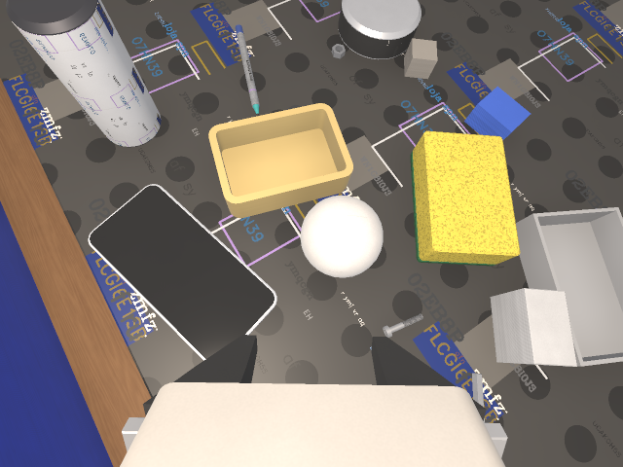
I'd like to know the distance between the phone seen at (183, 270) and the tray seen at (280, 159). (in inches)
Approximately 5.4 in
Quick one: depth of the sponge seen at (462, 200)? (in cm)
Approximately 30.3 cm
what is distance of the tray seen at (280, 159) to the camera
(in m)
Approximately 0.344 m
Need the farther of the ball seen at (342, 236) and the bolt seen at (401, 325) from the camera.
The bolt
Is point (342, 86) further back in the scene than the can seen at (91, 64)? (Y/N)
Y
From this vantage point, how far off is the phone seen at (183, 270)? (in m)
Approximately 0.299 m
